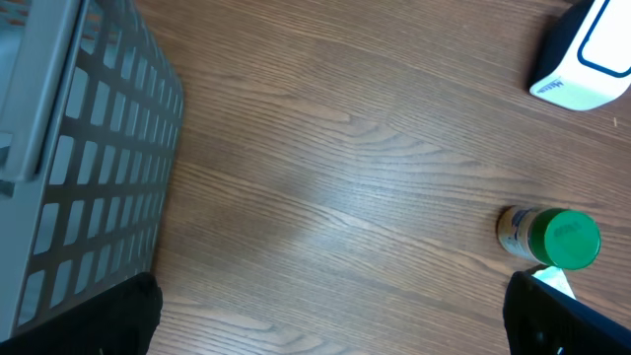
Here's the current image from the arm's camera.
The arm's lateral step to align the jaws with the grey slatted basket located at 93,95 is 121 mm left.
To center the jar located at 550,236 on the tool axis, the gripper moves 253 mm right and 135 mm down.
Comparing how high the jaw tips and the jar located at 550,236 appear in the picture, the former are lower.
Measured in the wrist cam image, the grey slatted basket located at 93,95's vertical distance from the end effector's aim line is 37 mm up.
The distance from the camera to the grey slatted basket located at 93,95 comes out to 172 mm.
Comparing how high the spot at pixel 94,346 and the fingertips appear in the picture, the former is lower.
